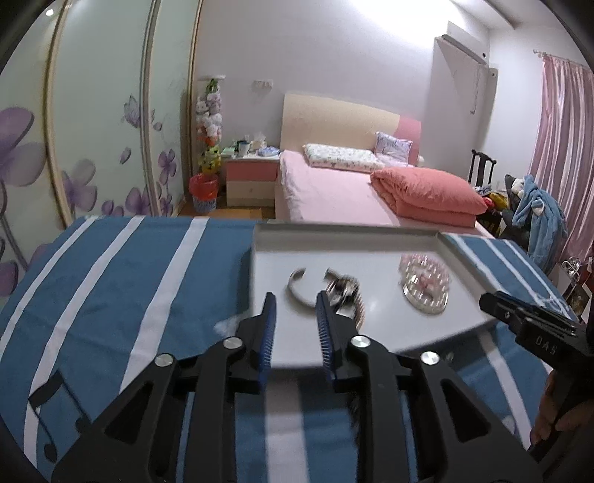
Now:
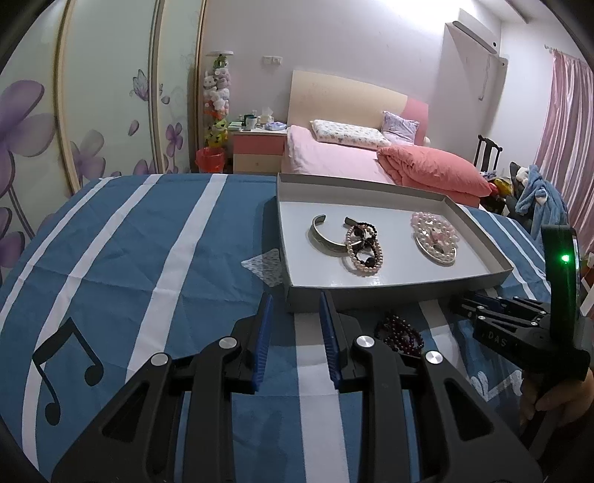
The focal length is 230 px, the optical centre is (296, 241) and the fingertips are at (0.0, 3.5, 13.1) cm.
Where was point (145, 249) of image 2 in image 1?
[124, 306]
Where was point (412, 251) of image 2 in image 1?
[398, 303]
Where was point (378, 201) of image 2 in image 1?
[364, 243]
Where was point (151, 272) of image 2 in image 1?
[129, 331]
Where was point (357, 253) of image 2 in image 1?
[336, 310]
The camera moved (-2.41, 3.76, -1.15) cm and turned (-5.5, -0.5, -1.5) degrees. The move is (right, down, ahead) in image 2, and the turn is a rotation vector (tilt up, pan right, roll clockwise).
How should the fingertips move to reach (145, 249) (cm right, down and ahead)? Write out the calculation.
Same point in image 1: (124, 306)
Lens distortion: too large to triangulate
Depth by eye ≈ 20.5 cm
Right of the camera ≈ -15.9 cm
Down from the camera ≈ 0.9 cm
From the fingertips = (right, down, depth) - fingertips = (-15.9, 0.9, 20.5) - (0.0, 3.5, 13.1) = (-15.9, -2.6, 7.4) cm
If I closed now, would that point be between the fingertips? no
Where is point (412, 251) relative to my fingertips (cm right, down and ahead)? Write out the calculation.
Same point in image 1: (398, 303)
Lens distortion: too large to triangulate
Depth by eye ≈ 25.5 cm
Right of the camera ≈ 14.3 cm
Down from the camera ≈ 1.3 cm
From the fingertips = (right, down, depth) - fingertips = (14.3, 1.3, 25.5) - (0.0, 3.5, 13.1) = (14.3, -2.2, 12.4) cm
If I closed now, would that point be between the fingertips? no
